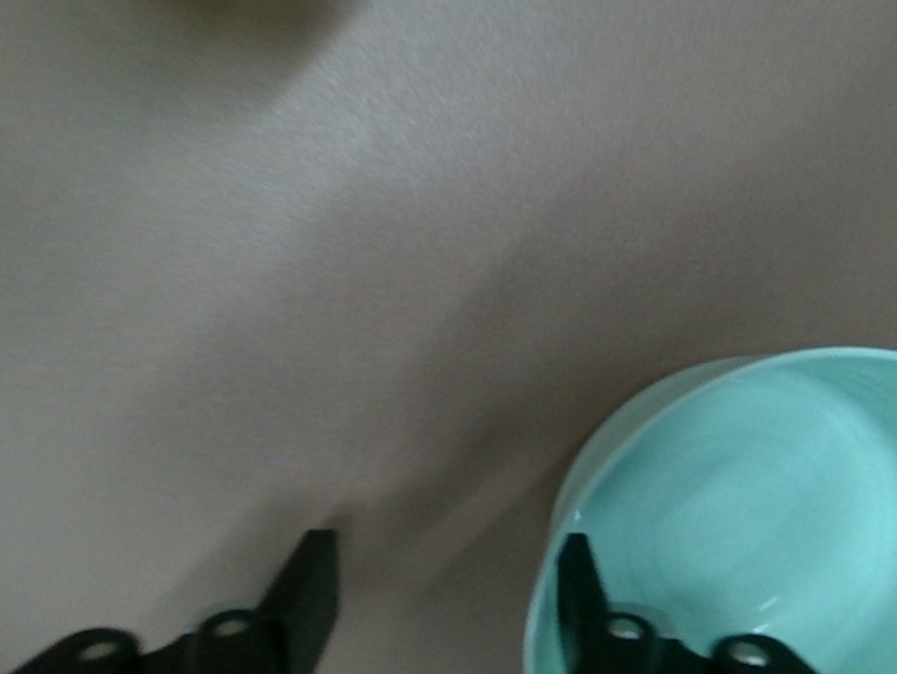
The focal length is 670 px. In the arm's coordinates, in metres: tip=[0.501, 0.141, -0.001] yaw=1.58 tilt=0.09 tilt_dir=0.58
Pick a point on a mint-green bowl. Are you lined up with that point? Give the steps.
Mint-green bowl: at (835, 499)
Going straight down, the gripper lands at: (445, 558)
Error right in the picture ≈ 0.100 m
Error up in the picture ≈ 0.011 m
Picture right, in the arm's axes = (cos(yaw), sin(yaw)) = (cos(1.58), sin(1.58)) = (-0.009, 1.000)
Picture up, in the arm's axes = (-sin(yaw), cos(yaw)) = (-1.000, -0.009)
Move = error right · picture right + error up · picture up = 0.100 · (-0.009, 1.000) + 0.011 · (-1.000, -0.009) = (-0.012, 0.100) m
New position = tip + move = (0.501, 0.141) + (-0.012, 0.100) = (0.489, 0.241) m
Distance to move = √((-0.012)² + 0.100²) = 0.101 m
Lined up (within 0.02 m)? 0.101 ≥ 0.02, so no
